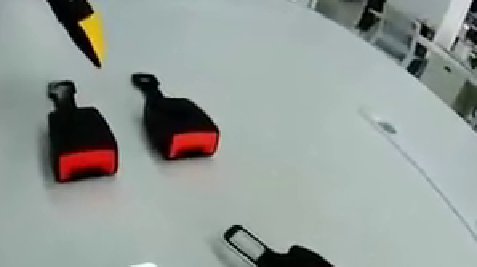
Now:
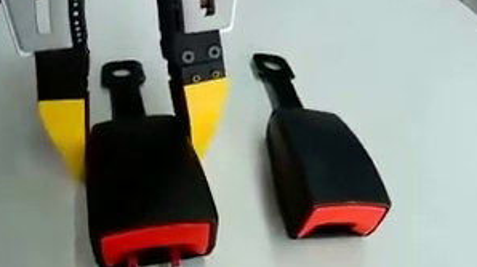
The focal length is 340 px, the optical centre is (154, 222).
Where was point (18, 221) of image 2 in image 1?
[3, 172]
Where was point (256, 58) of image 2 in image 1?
[134, 76]
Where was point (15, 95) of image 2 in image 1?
out of view
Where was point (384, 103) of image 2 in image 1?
[226, 89]
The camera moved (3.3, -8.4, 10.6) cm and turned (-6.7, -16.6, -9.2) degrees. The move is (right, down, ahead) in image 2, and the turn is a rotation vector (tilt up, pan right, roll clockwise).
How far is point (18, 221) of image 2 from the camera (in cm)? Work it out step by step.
Same point in image 1: (3, 172)
Lens distortion: too large to triangulate
Estimated depth ~ 16.3 cm
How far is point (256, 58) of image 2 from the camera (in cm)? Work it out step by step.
Same point in image 1: (134, 76)
Lens distortion: too large to triangulate
Estimated depth ~ 22.0 cm
